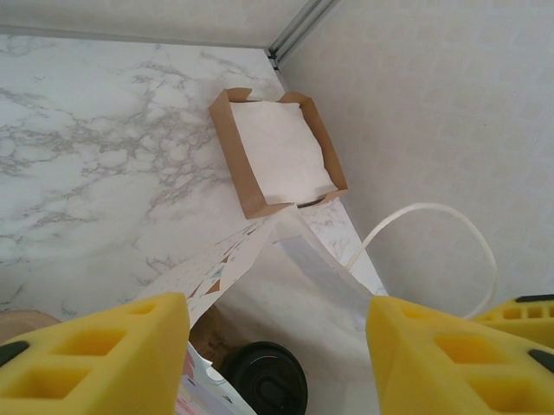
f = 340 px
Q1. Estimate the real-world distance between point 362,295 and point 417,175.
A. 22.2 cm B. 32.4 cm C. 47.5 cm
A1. C. 47.5 cm

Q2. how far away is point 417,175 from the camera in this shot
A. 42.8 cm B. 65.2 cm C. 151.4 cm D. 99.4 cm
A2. B. 65.2 cm

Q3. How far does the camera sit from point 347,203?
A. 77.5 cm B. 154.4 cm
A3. A. 77.5 cm

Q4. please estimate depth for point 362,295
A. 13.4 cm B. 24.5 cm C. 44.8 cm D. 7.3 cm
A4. B. 24.5 cm

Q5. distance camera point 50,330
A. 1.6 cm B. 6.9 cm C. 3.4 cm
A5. B. 6.9 cm

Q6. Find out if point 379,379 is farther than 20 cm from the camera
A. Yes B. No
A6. B. No

